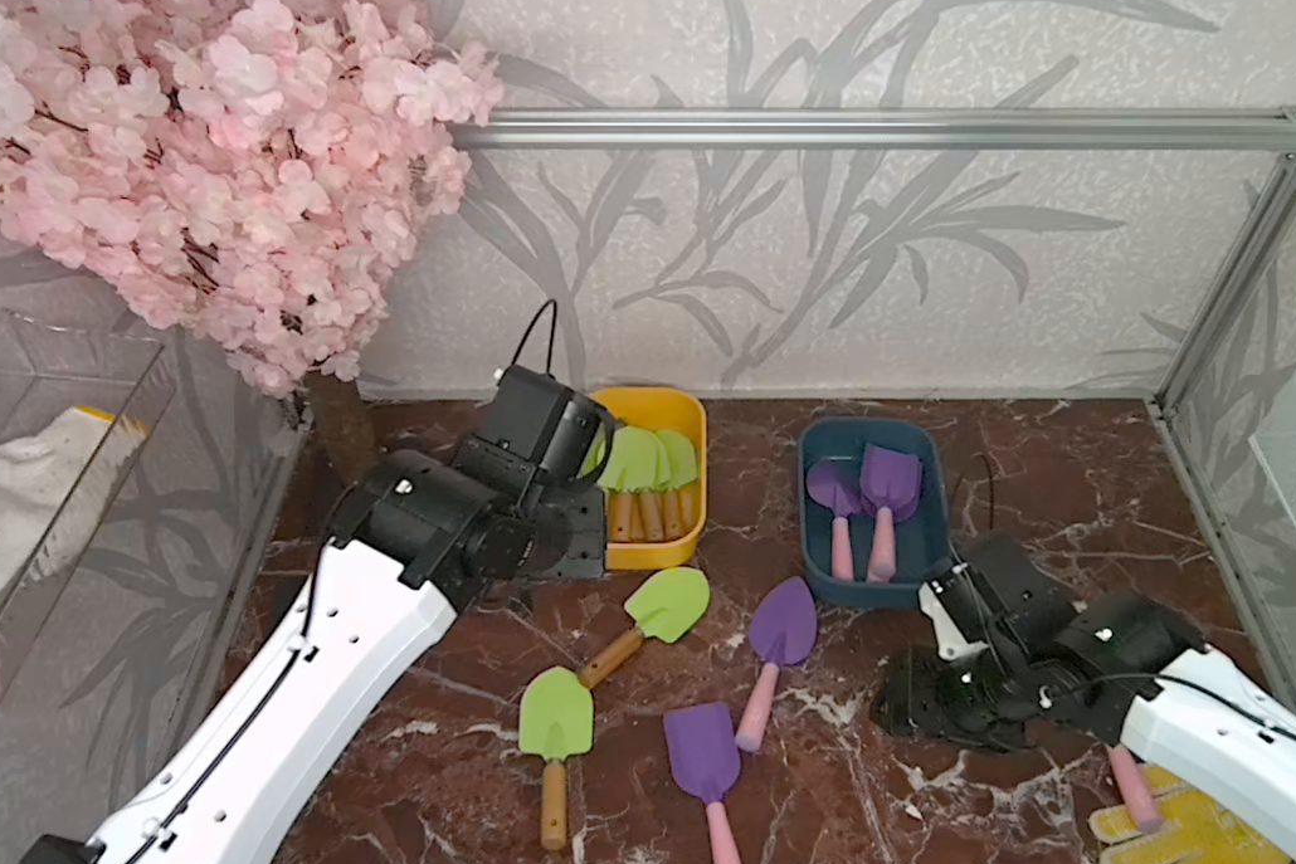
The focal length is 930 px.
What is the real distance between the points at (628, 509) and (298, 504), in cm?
40.7
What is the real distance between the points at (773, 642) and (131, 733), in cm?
66.3
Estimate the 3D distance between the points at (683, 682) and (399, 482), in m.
0.548
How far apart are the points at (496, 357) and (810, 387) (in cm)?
42.6
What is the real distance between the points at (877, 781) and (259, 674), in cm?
63.8
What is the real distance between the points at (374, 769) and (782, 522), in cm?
51.8
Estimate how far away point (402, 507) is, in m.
0.482
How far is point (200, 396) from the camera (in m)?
1.073
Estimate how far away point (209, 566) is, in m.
1.084
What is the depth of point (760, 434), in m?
1.200
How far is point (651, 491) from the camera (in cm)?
111.3
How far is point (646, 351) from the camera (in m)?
1.226
